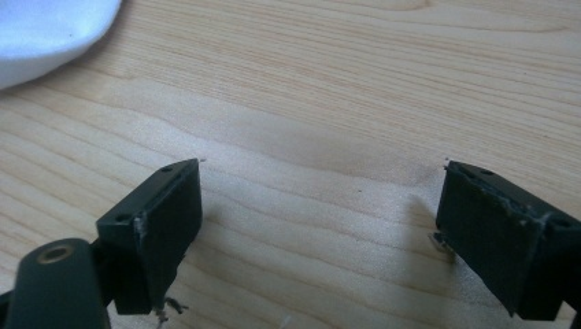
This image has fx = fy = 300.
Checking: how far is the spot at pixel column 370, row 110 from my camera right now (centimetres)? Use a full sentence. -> The spot at pixel column 370, row 110 is at a depth of 12 centimetres.
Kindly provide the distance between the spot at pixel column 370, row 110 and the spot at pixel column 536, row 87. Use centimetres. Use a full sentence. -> The 3D distance between the spot at pixel column 370, row 110 and the spot at pixel column 536, row 87 comes to 8 centimetres.
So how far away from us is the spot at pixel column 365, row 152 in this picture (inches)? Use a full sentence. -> The spot at pixel column 365, row 152 has a depth from the camera of 5 inches.
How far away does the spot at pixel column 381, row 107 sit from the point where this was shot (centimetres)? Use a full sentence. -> From the lens, the spot at pixel column 381, row 107 is about 13 centimetres away.
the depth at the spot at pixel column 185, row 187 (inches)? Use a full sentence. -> The distance from the camera to the spot at pixel column 185, row 187 is 3 inches.
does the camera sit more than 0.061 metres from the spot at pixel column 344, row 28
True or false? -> True.
